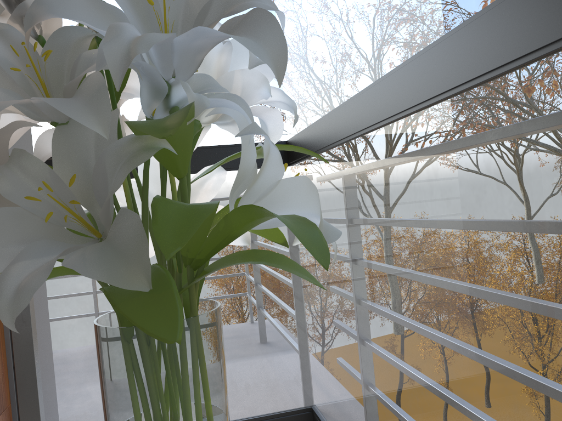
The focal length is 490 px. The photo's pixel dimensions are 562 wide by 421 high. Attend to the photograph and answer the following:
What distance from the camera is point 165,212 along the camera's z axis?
0.38m

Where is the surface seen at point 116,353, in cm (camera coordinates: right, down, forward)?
(-17, 15, 49)

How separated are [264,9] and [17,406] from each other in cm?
164

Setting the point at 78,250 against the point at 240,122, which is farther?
the point at 240,122

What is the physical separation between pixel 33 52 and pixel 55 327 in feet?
11.5

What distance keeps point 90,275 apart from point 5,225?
115 millimetres

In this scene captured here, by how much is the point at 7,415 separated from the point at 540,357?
5227cm

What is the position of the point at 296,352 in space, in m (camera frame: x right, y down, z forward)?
(0.22, 2.03, 6.72)

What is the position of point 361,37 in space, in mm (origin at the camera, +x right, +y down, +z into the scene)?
(508, -1059, 3053)

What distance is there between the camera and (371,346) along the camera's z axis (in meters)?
4.81

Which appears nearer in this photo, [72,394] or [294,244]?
[294,244]

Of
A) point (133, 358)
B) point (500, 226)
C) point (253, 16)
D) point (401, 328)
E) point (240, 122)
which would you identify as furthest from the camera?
point (401, 328)

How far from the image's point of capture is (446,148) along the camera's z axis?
4.60 meters

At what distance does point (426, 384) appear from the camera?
422 cm

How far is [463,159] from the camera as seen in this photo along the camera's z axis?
2.66 m

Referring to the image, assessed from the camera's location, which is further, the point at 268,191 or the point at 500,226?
the point at 500,226

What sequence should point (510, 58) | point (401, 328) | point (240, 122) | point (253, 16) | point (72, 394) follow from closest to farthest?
point (253, 16)
point (240, 122)
point (510, 58)
point (72, 394)
point (401, 328)

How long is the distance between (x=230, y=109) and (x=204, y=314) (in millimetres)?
227

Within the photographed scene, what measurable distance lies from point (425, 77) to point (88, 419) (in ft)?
19.0

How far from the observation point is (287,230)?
675cm

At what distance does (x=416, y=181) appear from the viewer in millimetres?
2837

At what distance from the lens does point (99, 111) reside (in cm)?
40

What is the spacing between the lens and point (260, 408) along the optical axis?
6.22 meters
